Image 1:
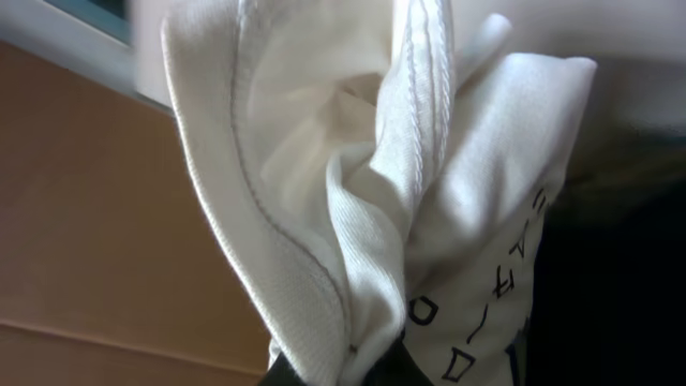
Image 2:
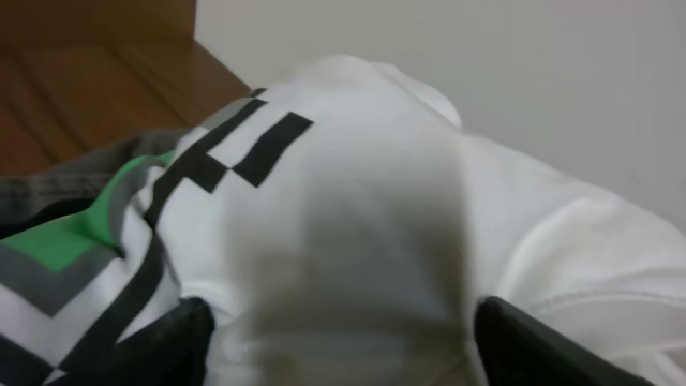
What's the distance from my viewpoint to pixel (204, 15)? 12.8in
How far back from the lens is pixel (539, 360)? 2.6in
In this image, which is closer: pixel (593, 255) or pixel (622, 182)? pixel (593, 255)
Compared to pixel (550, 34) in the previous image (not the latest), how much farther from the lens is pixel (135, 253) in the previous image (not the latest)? 4.7in
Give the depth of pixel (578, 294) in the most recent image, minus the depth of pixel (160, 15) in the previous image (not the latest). -7.3in
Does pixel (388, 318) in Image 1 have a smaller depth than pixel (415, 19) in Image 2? yes
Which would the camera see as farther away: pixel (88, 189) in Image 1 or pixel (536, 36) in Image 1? pixel (88, 189) in Image 1
